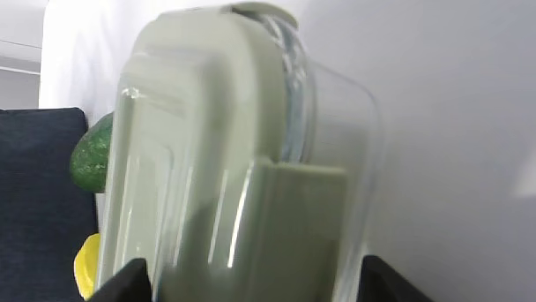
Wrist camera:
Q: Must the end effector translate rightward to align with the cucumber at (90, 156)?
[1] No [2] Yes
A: 1
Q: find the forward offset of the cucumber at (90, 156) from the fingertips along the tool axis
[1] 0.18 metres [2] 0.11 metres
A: 1
